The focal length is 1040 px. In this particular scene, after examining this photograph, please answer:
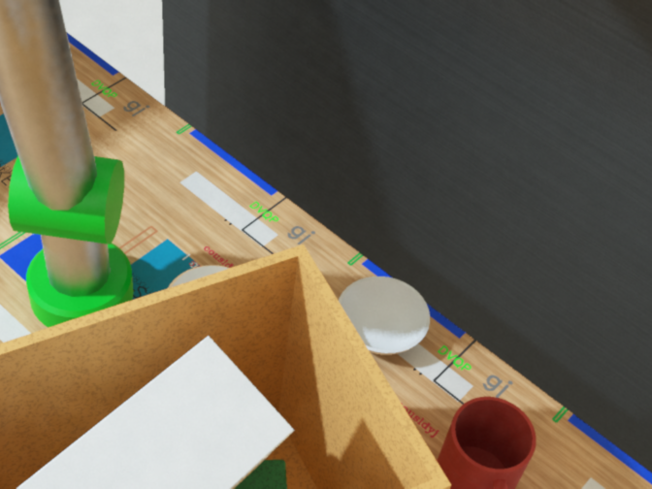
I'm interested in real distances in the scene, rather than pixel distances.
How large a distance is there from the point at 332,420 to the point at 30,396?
0.213 metres

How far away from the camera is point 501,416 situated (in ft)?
2.740

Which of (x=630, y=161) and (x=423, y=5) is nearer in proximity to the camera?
(x=630, y=161)

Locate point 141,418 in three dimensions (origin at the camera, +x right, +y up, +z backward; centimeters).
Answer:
(-10.4, -9.8, -58.5)

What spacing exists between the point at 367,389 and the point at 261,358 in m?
0.146

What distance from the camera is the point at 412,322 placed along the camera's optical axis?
95.0cm

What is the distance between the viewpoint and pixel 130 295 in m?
0.930

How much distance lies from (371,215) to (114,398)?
742 mm

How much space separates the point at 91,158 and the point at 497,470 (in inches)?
15.21

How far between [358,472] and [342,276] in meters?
0.284

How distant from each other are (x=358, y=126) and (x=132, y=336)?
707 millimetres

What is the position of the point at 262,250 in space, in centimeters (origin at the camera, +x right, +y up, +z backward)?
(-6.1, -0.6, -99.8)

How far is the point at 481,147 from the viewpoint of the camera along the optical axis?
1.209 metres

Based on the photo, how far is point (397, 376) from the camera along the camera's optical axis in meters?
0.922

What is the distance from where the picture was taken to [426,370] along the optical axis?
92.9 centimetres

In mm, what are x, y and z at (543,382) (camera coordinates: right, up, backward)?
(288, -183, -1373)

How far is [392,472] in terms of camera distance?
676mm

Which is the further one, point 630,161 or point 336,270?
point 630,161

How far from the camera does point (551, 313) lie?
1285 millimetres

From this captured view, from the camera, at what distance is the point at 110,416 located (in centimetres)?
57.9

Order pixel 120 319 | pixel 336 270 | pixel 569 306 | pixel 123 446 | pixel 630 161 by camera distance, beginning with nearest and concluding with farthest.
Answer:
pixel 123 446 < pixel 120 319 < pixel 336 270 < pixel 630 161 < pixel 569 306

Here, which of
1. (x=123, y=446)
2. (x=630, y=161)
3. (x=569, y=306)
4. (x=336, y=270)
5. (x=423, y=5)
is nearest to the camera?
(x=123, y=446)
